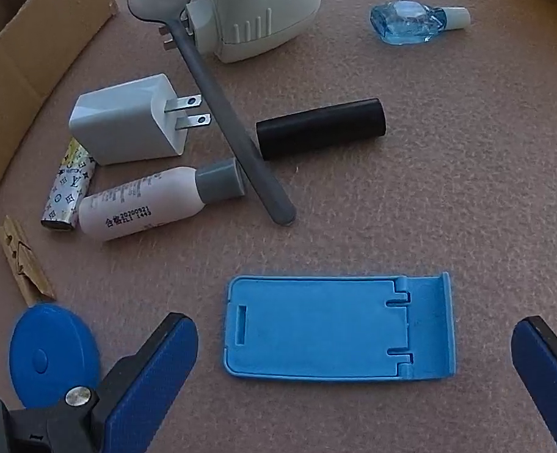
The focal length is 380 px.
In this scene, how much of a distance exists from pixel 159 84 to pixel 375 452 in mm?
160

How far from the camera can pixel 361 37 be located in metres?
0.182

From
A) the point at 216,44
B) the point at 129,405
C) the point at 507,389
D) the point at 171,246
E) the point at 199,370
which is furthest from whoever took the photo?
the point at 216,44

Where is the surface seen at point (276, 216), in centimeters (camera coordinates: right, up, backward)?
(-0.1, 0.4, -14.4)

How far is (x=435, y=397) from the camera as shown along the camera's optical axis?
109 millimetres

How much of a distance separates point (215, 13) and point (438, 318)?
0.540ft

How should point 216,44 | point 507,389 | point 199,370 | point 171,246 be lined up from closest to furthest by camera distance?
point 507,389, point 199,370, point 171,246, point 216,44

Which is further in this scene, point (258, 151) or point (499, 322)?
point (258, 151)

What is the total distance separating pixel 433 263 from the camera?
0.420 feet

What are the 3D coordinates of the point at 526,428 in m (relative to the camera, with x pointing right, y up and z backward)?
(0.081, -0.073, -0.096)

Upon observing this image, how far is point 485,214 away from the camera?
5.15 inches

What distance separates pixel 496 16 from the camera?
176mm

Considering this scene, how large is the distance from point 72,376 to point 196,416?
52mm

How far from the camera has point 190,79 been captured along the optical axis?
0.624 ft

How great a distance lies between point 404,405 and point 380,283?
0.043 m

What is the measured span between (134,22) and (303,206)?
198mm

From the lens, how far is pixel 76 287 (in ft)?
0.500

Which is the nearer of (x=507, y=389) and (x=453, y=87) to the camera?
(x=507, y=389)

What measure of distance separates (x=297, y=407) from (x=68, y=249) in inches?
4.91

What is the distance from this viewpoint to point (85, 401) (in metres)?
0.073

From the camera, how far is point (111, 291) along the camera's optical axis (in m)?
0.148

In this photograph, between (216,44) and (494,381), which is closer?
(494,381)

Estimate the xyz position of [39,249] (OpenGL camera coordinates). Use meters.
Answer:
(-0.123, -0.013, -0.165)
